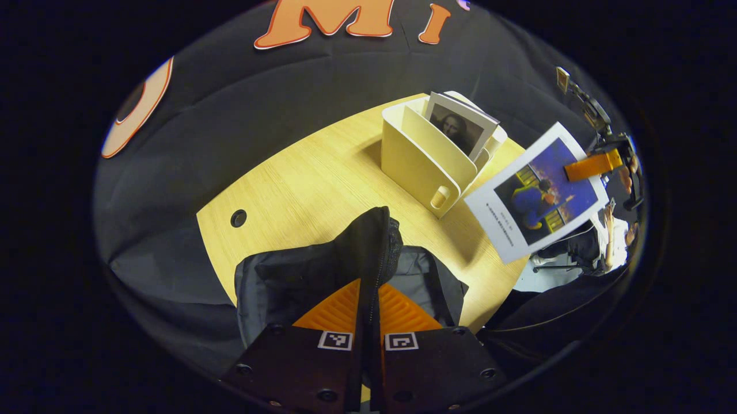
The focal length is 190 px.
The image puts the table at <311, 178> at a depth of 19.5 inches.
The z-distance from the camera to the shelf at <426, 155> is 12.8 inches.
The spot at pixel <265, 227> is at a depth of 16.7 inches.
In this image, the depth of the spot at pixel <212, 205> is roughly 17.7 inches.
The straight-line distance between the table at <311, 178> and the shelf at <426, 155> is 12.6 inches.
The image puts the spot at pixel <436, 237> at a depth of 16.5 inches.
